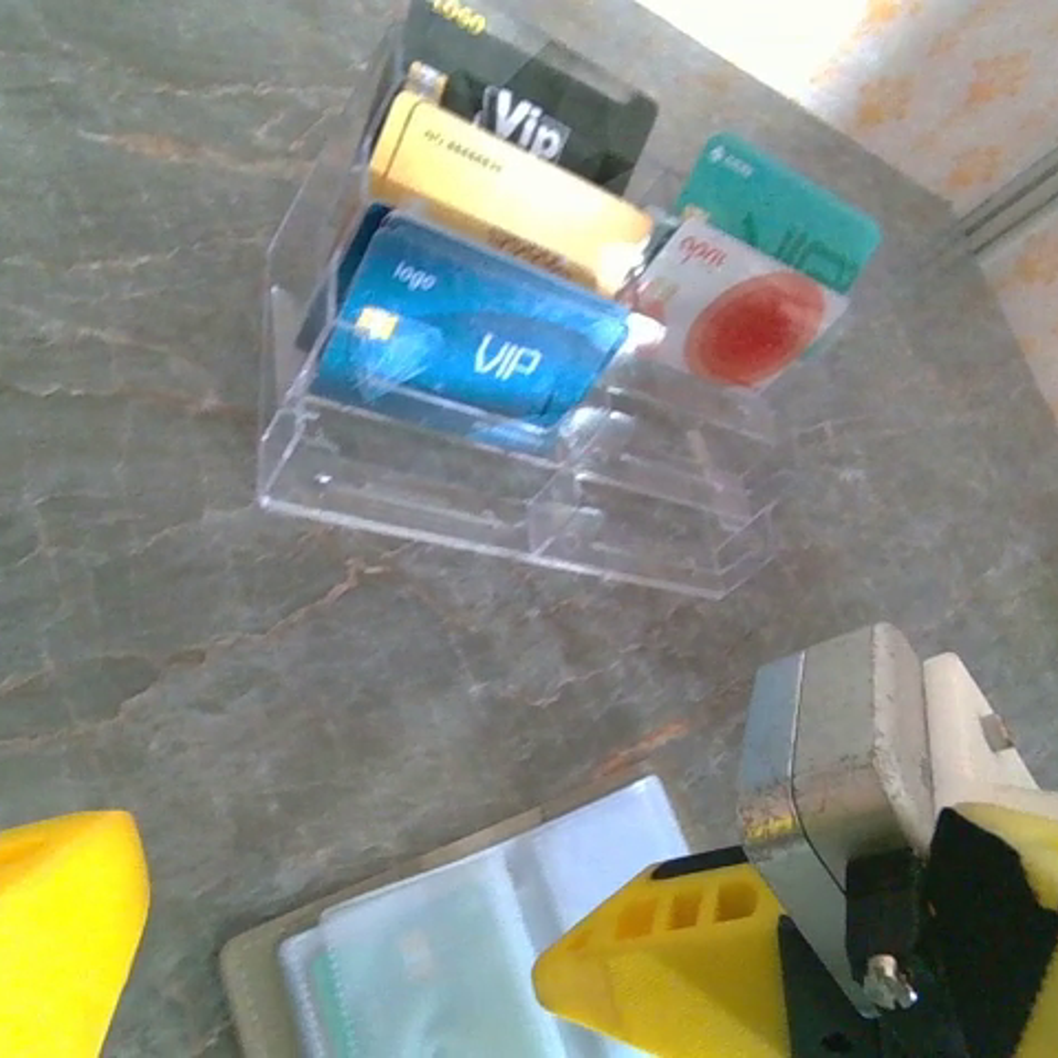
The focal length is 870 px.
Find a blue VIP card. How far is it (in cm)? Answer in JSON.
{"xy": [466, 353], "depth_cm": 26.2}
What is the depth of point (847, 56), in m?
0.672
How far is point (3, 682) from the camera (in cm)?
19.8
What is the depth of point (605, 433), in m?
0.306
